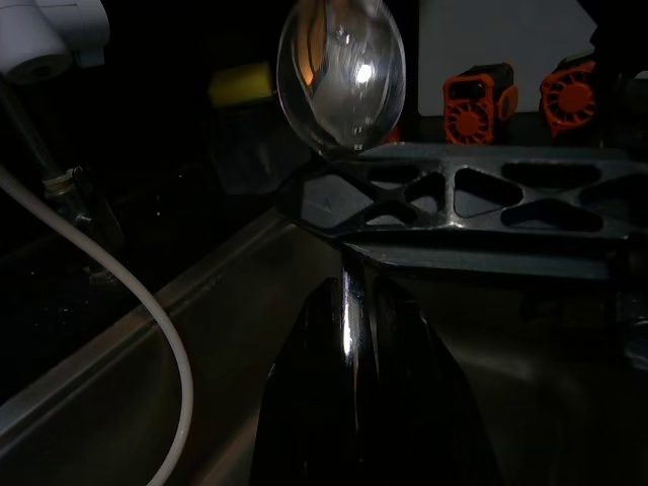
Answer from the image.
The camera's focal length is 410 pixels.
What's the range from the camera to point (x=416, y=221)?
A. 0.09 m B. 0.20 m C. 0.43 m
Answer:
A
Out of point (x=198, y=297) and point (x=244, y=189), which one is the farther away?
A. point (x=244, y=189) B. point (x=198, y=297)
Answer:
A
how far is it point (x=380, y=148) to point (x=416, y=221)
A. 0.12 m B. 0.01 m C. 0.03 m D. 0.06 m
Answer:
C
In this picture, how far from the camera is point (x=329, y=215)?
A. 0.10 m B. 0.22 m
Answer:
A
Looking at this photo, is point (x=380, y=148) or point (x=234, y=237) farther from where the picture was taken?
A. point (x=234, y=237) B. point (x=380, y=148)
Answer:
A
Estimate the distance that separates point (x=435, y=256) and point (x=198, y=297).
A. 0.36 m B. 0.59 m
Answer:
A
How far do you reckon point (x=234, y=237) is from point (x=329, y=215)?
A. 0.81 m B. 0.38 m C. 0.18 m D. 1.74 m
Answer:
B
